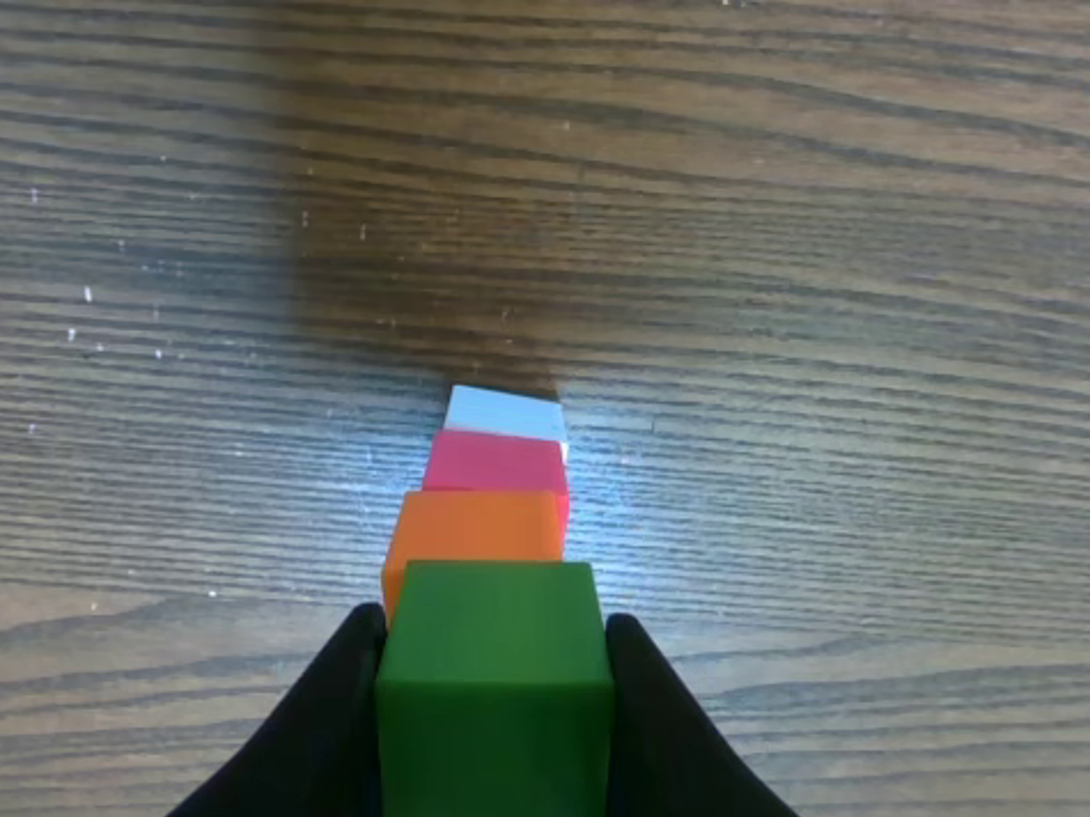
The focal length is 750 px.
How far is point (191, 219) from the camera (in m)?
0.164
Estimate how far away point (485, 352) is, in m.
0.173
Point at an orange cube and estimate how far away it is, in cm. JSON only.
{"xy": [462, 526], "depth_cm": 11.5}
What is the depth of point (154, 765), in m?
0.215
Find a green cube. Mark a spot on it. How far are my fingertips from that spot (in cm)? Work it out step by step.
Where the fingertips would meet: at (494, 652), depth ~ 9.9 cm
Green cube: at (492, 689), depth ~ 7.7 cm
Forward = object depth - fingertip depth = 7.7 - 9.9 = -2.2 cm
Right of the fingertips ~ 0.0 cm
Down from the fingertips ~ -0.3 cm
Distance = sqrt(forward**2 + right**2 + down**2) = sqrt((-2.2)**2 + 0.0**2 + (-0.3)**2) = 2.2 cm
